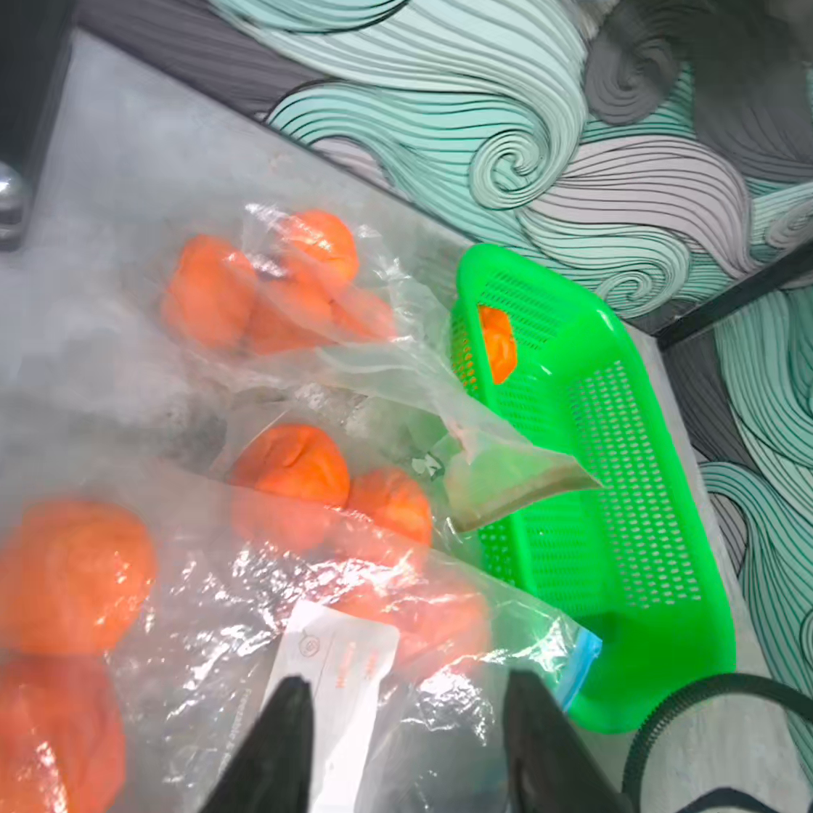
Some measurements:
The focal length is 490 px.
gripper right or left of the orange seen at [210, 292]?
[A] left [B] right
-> B
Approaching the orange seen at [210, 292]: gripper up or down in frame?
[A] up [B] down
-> A
